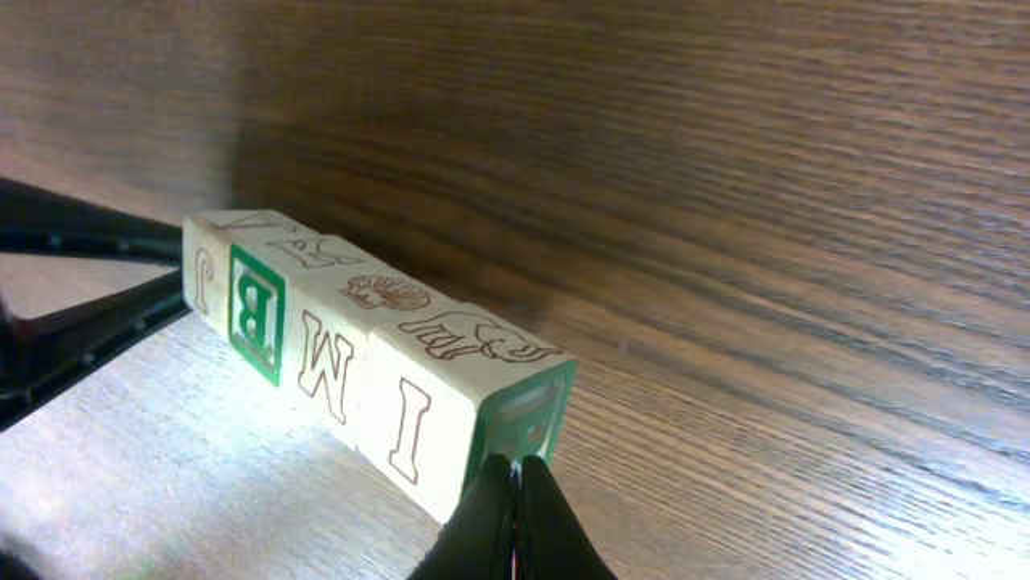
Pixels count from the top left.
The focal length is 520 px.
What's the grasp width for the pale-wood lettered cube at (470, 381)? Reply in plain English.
Something like 4.2cm.

